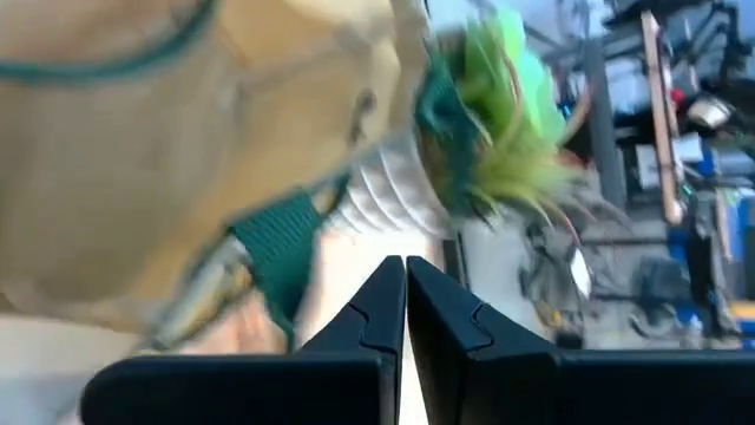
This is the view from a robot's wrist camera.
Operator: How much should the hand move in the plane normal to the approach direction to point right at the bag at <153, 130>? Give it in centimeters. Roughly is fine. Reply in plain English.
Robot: To line the gripper up with the bag at <153, 130> in its own frame, it should move 14 centimeters to the left and 2 centimeters up.
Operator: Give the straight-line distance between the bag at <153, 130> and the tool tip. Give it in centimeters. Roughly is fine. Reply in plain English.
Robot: The straight-line distance between the gripper tips and the bag at <153, 130> is 19 centimeters.
